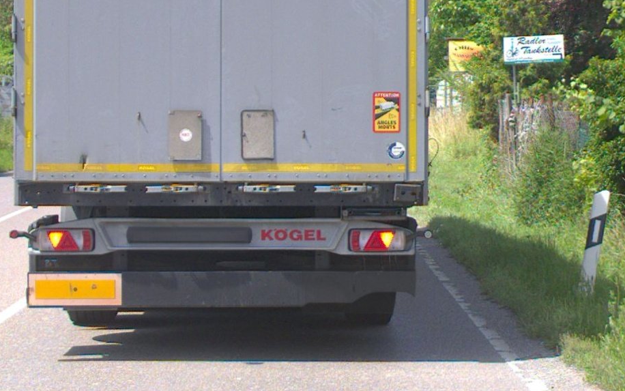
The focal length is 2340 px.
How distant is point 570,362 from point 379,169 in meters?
1.77

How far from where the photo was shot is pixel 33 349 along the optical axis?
50.0 feet

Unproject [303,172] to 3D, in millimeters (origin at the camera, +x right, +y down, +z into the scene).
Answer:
(-53, -138, 13955)

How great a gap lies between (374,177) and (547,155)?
2226 cm

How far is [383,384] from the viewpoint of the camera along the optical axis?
13.6m

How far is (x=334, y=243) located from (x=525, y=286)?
17.7 feet

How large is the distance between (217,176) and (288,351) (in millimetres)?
1608

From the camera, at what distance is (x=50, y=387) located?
13.4 m

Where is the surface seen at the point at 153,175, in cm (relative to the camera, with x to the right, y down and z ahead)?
(-95, -12, 1400)

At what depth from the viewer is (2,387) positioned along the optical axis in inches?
517

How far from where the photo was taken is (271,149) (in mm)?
14172

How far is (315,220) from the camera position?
1760cm

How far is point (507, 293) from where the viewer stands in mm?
19688

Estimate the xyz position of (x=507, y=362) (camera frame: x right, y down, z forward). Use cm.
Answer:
(122, 104, 1462)

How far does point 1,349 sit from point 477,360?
2.98 meters

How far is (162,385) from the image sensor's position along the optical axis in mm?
13317

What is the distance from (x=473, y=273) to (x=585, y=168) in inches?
306

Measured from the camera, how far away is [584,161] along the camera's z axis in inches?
1168
